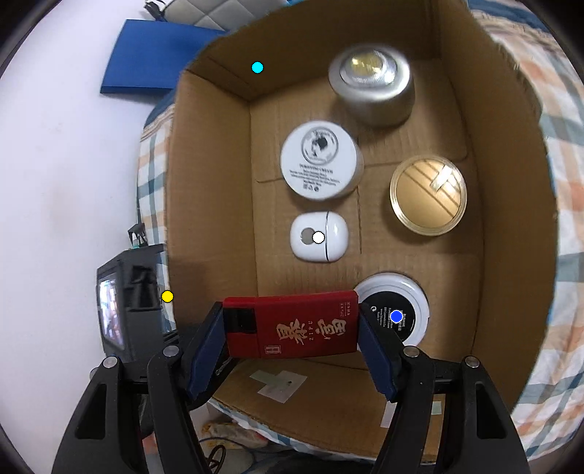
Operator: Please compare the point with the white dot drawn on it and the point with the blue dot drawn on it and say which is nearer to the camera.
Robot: point with the blue dot drawn on it
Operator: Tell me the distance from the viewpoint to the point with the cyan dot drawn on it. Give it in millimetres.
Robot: 184
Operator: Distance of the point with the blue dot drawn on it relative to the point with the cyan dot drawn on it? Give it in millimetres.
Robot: 277
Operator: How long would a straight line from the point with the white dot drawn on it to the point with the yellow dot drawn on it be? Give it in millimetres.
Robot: 347
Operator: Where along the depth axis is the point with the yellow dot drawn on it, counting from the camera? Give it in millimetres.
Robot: 392
